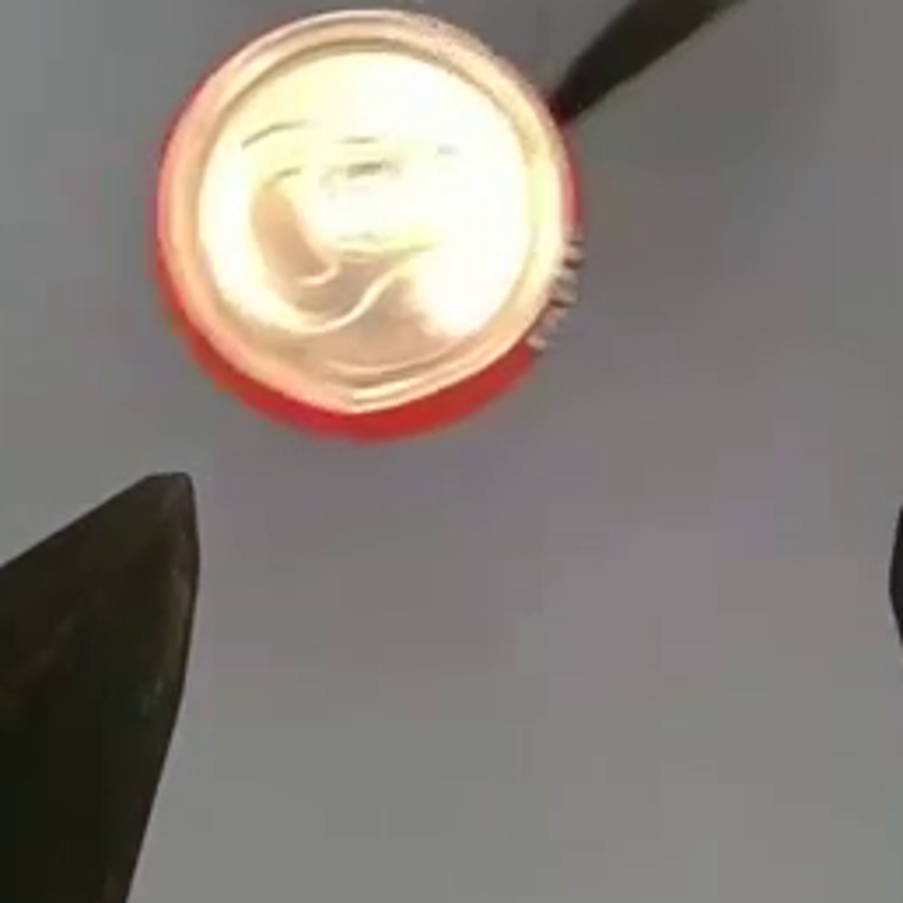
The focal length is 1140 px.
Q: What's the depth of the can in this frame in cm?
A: 16.2 cm
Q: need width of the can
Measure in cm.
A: 6.0 cm
